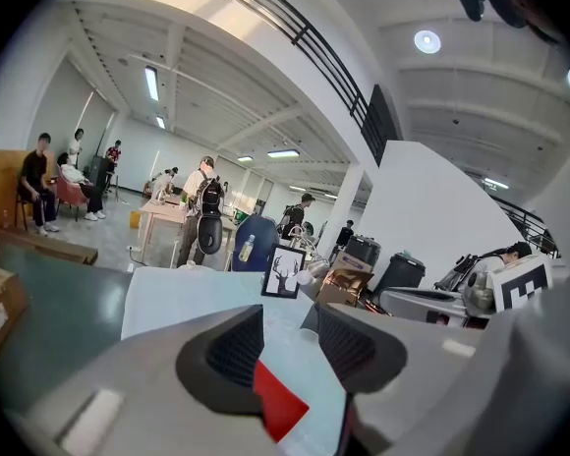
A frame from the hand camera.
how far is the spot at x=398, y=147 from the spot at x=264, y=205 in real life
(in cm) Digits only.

417.5

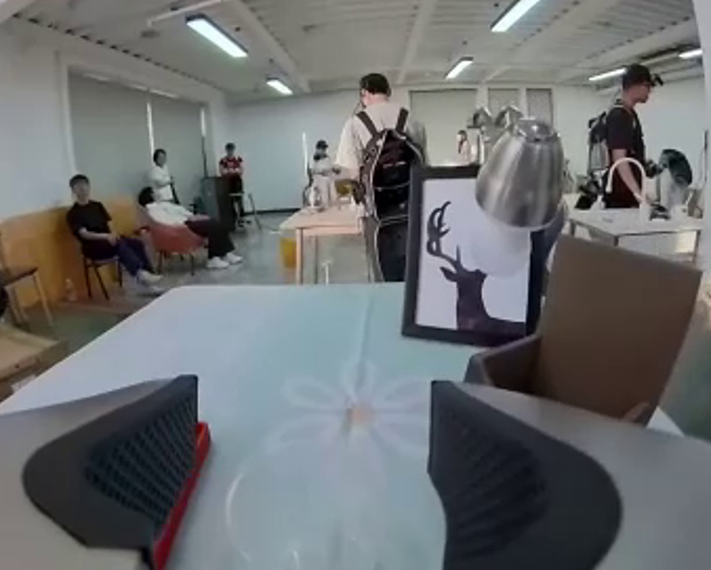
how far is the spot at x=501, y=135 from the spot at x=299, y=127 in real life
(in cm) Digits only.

509.0

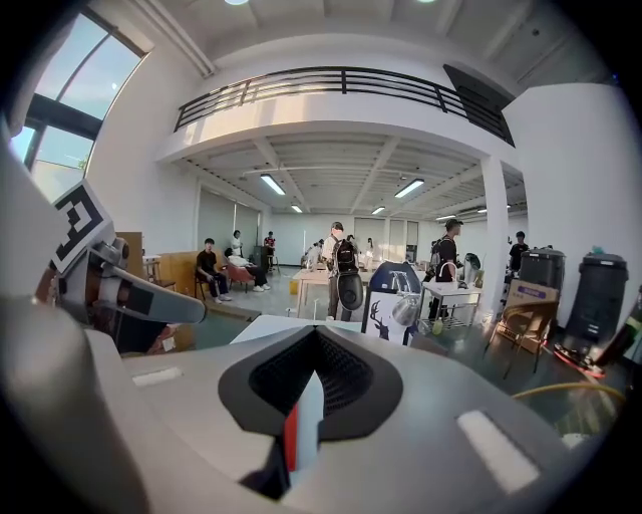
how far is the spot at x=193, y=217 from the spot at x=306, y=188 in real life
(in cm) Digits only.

301.6

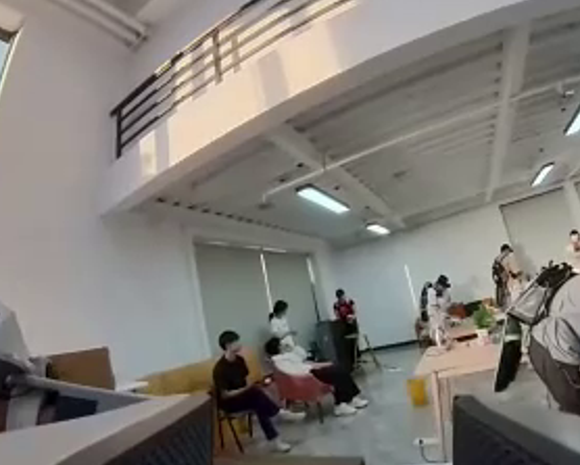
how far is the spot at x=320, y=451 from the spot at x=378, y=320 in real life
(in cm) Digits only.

300.4

